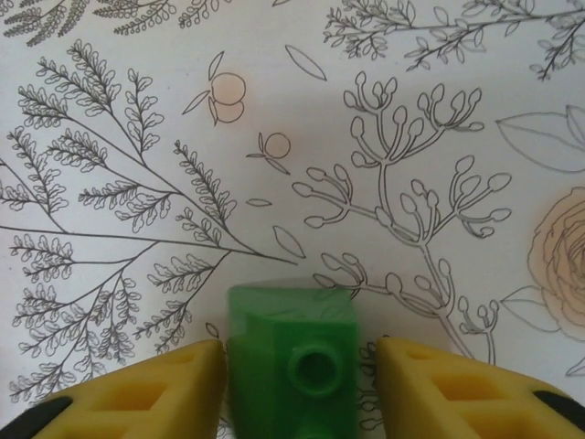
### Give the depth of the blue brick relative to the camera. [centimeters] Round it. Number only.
blue brick not visible

### how far between pixel (424, 131) and the green brick at (292, 361)
[centimeters] Round it. Number only.
7

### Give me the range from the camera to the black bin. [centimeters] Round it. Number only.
not in this picture

